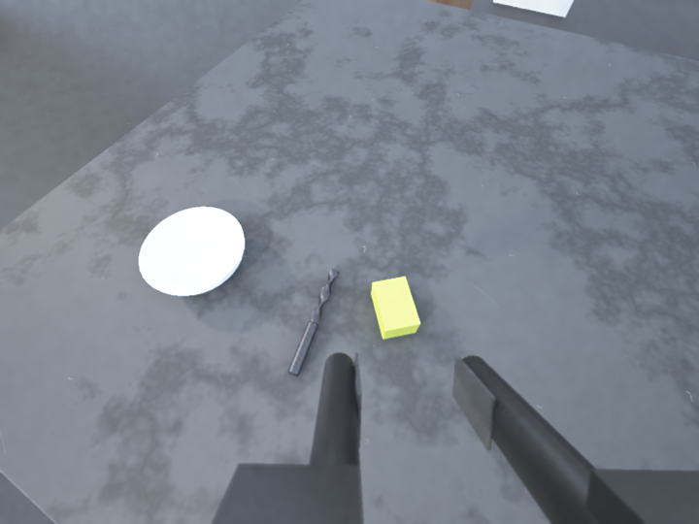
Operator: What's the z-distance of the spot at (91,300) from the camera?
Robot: 26.2 cm
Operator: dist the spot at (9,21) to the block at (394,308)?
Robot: 280.1 cm
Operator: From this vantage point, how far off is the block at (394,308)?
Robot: 23.3 cm
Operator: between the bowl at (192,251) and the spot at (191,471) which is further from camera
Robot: the bowl at (192,251)
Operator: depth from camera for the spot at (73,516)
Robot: 19.2 cm
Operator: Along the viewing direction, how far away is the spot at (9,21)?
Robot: 174.7 cm
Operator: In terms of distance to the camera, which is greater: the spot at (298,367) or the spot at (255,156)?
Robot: the spot at (255,156)
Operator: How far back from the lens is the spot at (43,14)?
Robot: 178.8 cm
